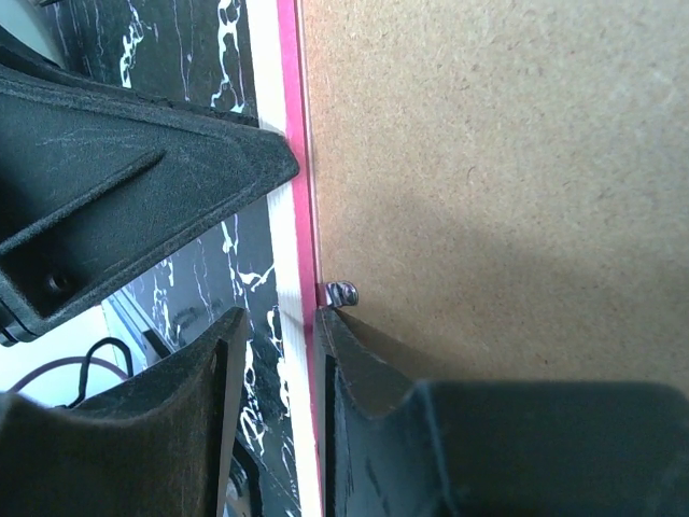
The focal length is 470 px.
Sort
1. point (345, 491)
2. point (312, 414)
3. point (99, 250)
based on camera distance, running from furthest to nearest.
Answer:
point (312, 414), point (99, 250), point (345, 491)

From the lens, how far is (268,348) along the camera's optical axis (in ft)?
0.729

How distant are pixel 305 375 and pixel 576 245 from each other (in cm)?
10.9

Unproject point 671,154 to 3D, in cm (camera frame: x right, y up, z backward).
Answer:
(4.6, 1.5, -7.0)

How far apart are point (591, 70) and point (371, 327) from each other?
0.274 feet

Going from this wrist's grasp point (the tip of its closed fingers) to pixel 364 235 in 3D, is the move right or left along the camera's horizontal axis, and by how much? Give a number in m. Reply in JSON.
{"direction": "right", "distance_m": 0.027}

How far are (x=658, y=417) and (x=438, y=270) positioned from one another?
7.5 centimetres

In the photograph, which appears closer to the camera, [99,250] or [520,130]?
[520,130]

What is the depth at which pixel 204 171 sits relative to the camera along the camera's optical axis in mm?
124

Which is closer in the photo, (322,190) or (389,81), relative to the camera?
(389,81)

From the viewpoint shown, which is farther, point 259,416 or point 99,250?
point 259,416

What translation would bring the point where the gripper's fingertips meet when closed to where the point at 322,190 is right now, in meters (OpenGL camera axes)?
(0.015, 0.039, 0.012)

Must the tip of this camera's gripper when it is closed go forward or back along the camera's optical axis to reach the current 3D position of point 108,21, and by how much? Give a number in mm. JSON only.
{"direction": "forward", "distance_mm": 121}

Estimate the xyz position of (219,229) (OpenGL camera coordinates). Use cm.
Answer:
(-6.2, 1.4, -22.7)

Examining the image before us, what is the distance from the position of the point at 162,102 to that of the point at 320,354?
0.295ft

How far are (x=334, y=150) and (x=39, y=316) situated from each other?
89mm

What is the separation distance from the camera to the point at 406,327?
124 mm

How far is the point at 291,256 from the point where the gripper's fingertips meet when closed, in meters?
0.020

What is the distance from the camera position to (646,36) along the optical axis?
0.068m

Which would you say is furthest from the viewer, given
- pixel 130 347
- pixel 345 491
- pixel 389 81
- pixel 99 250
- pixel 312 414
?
pixel 130 347

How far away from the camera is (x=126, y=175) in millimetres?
118

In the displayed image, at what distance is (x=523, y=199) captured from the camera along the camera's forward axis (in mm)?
89

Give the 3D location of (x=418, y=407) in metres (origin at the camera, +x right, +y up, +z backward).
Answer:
(0.006, -0.012, -0.040)

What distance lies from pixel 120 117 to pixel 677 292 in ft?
0.399

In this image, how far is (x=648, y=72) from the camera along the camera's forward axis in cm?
6.9

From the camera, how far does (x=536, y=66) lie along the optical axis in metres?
0.080

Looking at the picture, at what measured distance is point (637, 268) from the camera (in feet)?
0.255
